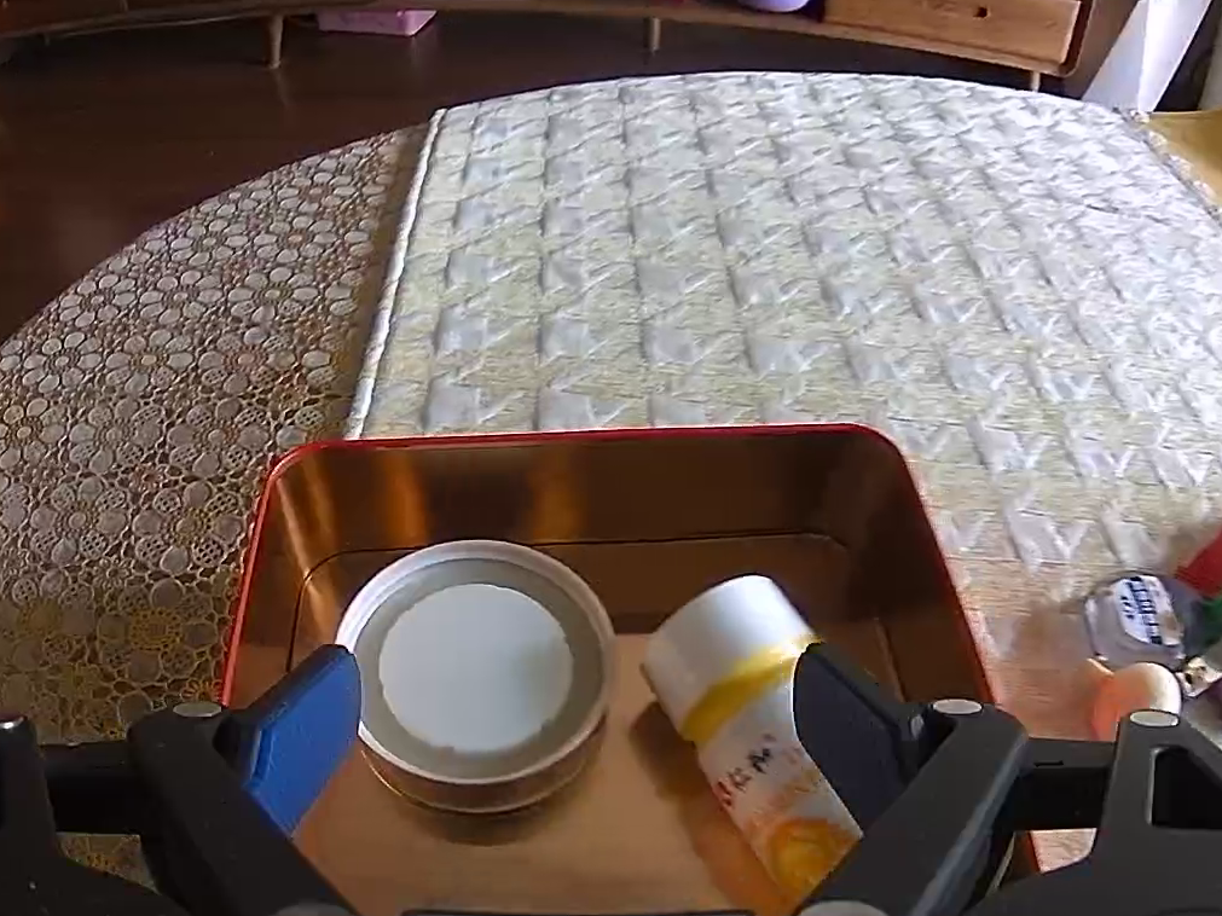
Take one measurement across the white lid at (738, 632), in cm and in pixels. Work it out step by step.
Actual size ≈ 4.1 cm
Opposite edges: (651, 688), (788, 601)
Size in pixels = √((788 − 651)² + (688 − 601)²) = 162 px
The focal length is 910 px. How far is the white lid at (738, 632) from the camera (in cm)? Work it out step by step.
Distance = focal length × actual size ÷ size in pixels = 910 × 4.1 ÷ 162 = 23.0 cm
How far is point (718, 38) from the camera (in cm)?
166.3
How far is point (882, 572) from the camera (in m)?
0.254
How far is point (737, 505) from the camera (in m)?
0.272
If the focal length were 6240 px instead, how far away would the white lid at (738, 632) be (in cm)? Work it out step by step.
Distance = focal length × actual size ÷ size in pixels = 6240 × 4.1 ÷ 162 = 157.9 cm
